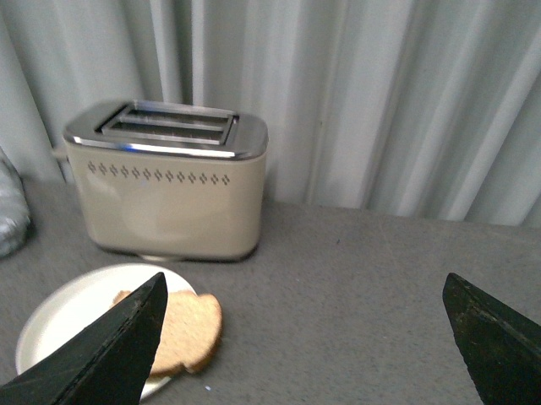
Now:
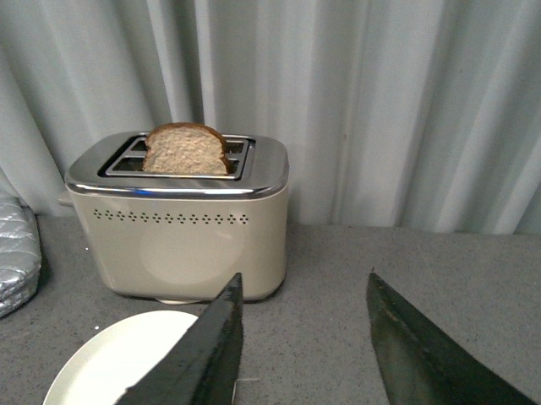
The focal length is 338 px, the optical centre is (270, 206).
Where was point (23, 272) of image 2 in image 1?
[13, 224]
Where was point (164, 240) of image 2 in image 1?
[151, 196]
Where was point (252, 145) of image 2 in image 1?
[236, 120]
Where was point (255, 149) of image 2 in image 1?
[239, 123]
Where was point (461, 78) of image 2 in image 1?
[424, 76]
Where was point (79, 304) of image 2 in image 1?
[64, 256]
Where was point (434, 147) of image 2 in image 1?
[399, 138]
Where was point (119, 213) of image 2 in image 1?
[112, 167]
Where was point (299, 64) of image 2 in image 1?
[283, 51]
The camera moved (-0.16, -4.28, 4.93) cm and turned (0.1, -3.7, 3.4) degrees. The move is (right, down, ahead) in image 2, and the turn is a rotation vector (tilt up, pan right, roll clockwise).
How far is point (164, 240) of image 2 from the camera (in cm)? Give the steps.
In image 1: (151, 196)
Lens distortion: small
With the camera's turn undone = (151, 196) rotated by (-0.1, 3.7, -3.4) degrees = (175, 203)
Parallax in y = 203 - 240 = -37 px
Pixels from centre = 203 - 206 = -3 px
Depth = (focal length * move down - pixels from centre * move ahead) / parallax = (338 * (-4.28) - (-3) * 4.93) / (-37) = (-1446.64 - (-14.79)) / (-37) = -1431.85 / (-37) = 38.7 cm
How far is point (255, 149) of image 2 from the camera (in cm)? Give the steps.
In image 1: (239, 123)
Lens distortion: small
With the camera's turn undone = (239, 123) rotated by (-0.1, 3.7, -3.4) degrees = (256, 125)
Parallax in y = 125 - 149 = -24 px
Pixels from centre = 125 - 206 = -81 px
Depth = (focal length * move down - pixels from centre * move ahead) / parallax = (338 * (-4.28) - (-81) * 4.93) / (-24) = (-1446.64 - (-399.33)) / (-24) = -1047.31 / (-24) = 43.6 cm
